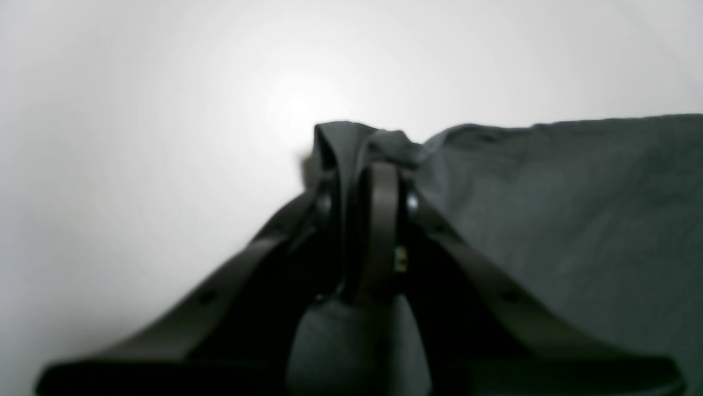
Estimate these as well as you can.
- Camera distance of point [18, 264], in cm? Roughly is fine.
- approx. 11 centimetres
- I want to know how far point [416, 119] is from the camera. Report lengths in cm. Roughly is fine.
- approx. 15 centimetres
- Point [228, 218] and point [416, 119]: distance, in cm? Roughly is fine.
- approx. 10 centimetres
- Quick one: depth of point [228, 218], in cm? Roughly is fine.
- approx. 13 centimetres
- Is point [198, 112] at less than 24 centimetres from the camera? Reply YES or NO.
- YES
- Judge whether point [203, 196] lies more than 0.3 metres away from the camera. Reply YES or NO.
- NO
